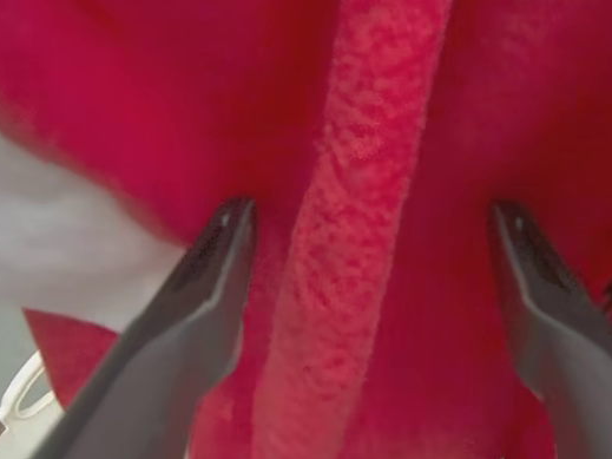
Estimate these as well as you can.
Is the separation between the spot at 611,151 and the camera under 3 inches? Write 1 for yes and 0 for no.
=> 0
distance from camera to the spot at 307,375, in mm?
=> It's 101 millimetres away.
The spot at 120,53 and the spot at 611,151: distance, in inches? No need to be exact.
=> That's roughly 3 inches.
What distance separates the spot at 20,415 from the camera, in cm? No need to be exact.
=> That's 39 centimetres.
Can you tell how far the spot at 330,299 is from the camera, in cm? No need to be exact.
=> Somewhere near 9 centimetres.
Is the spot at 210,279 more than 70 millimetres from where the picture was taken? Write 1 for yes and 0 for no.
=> 1
